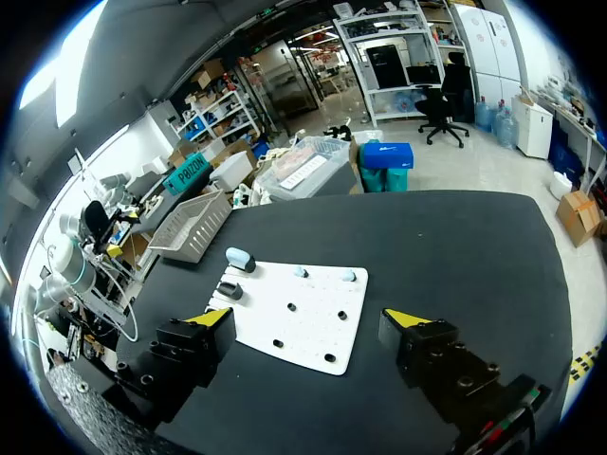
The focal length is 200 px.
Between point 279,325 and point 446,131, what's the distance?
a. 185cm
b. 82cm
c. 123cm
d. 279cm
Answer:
d.
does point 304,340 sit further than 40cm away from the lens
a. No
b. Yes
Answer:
a.
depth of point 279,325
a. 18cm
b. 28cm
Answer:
b.
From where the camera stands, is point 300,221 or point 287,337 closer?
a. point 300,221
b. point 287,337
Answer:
b.
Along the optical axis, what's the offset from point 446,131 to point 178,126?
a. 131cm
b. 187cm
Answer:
b.
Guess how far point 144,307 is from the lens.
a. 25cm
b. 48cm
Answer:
b.
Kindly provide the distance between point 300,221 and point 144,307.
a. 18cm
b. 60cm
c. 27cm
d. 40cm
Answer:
b.
